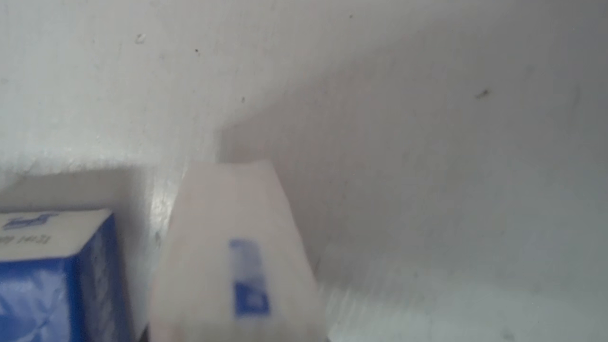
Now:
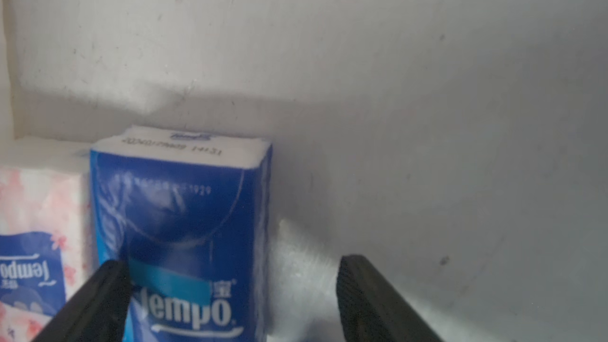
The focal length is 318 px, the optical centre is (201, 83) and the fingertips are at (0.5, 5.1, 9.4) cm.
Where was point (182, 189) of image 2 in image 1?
[3, 289]
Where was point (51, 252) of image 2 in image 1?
out of view
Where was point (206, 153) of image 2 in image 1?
[32, 244]
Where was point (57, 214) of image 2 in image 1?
out of view
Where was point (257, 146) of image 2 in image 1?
[92, 222]
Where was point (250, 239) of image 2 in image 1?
[79, 324]
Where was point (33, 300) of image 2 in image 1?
out of view
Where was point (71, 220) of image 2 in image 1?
out of view
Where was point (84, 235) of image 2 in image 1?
out of view
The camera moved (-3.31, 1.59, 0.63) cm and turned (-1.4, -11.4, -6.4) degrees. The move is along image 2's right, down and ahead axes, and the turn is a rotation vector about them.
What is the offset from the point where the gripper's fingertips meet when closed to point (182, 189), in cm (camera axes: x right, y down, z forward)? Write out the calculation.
Match in image 1: (3, 289)
Lens distortion: small
With the camera's turn undone = (3, 289) rotated by (1.4, 11.4, 6.4) degrees = (66, 241)
Parallax in x = 66 - 182 = -116 px
Pixels from centre = 66 - 201 = -135 px
Depth = (focal length × move right - pixels from centre × move ahead) / parallax = (318 × (-3.31) - (-135) × 0.63) / (-116) = (-1052.58 - (-85.05)) / (-116) = -967.53 / (-116) = 8.3 cm
Right of the camera ≈ -0.5 cm
Down from the camera ≈ 2.6 cm
Offset = (right, down, depth) - fingertips = (-0.5, 2.6, 8.3) - (0.5, 5.1, 9.4) = (-1.0, -2.5, -1.1) cm
Between the fingers? no
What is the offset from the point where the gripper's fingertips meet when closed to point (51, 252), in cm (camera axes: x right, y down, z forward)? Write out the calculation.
Match in image 1: out of view, so can't triangulate
Depth ≈ 10.2 cm
Right of the camera ≈ -4.8 cm
Down from the camera ≈ 5.1 cm
Offset = (right, down, depth) - fingertips = (-4.8, 5.1, 10.2) - (0.5, 5.1, 9.4) = (-5.3, 0.0, 0.8) cm
Between the fingers? no
